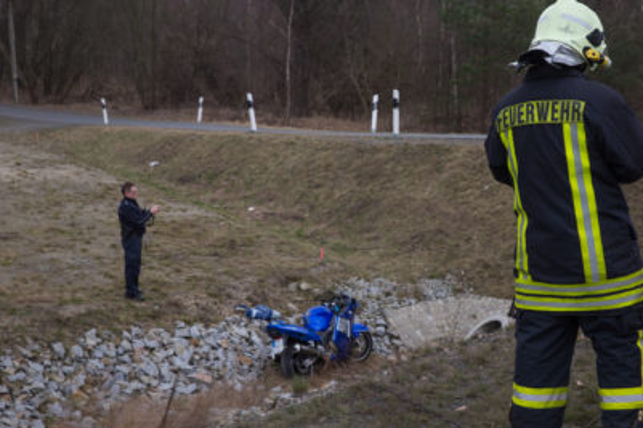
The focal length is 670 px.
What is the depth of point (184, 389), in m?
7.320
